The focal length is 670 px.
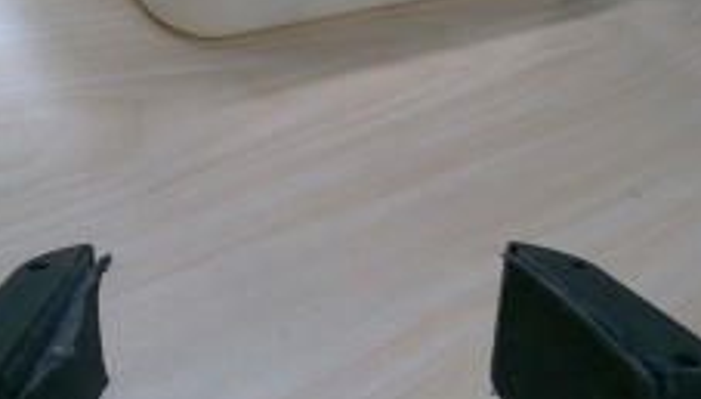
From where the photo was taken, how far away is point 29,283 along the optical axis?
82 mm

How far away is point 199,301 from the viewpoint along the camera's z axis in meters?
0.182

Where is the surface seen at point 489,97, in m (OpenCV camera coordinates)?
(0.057, -0.042, 0.301)

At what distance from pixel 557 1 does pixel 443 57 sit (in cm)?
11.1

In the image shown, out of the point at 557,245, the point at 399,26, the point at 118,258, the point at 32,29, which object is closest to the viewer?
the point at 118,258

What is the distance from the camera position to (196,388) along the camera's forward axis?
166 millimetres

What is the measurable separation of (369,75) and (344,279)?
0.103m

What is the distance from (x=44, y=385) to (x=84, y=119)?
153 mm

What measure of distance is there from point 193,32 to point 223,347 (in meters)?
0.125

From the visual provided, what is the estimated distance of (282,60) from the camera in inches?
10.38

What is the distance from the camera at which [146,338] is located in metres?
0.169

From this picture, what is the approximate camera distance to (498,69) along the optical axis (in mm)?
319

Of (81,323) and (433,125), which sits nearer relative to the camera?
(81,323)

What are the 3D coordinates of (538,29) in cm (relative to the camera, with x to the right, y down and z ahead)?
(9.0, -8.3, 35.7)

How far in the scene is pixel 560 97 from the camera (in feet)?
1.058

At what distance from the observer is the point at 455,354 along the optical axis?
8.08 inches

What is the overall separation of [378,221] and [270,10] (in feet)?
0.302

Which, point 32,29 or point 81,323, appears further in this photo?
point 32,29

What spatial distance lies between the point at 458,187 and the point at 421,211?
0.023 meters

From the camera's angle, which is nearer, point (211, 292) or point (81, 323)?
point (81, 323)

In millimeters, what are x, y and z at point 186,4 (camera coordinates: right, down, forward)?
(-58, -68, 235)

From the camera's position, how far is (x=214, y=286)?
0.187m

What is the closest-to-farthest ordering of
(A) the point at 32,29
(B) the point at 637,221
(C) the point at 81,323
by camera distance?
(C) the point at 81,323
(A) the point at 32,29
(B) the point at 637,221
